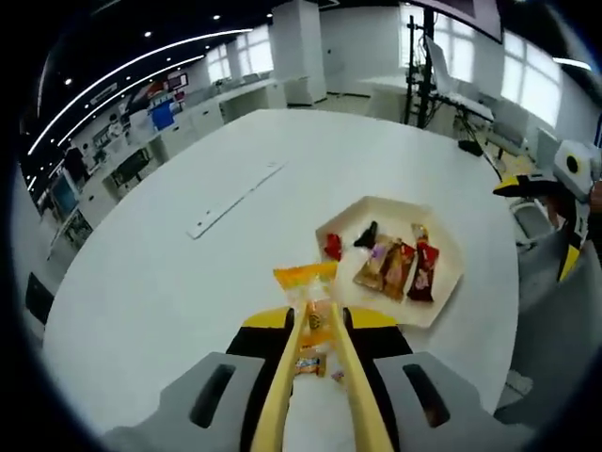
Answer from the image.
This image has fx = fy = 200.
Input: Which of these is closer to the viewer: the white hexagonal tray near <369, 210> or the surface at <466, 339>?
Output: surface at <466, 339>
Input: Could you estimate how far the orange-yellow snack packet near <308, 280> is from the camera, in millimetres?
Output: 149
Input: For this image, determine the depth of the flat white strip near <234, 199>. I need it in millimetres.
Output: 410
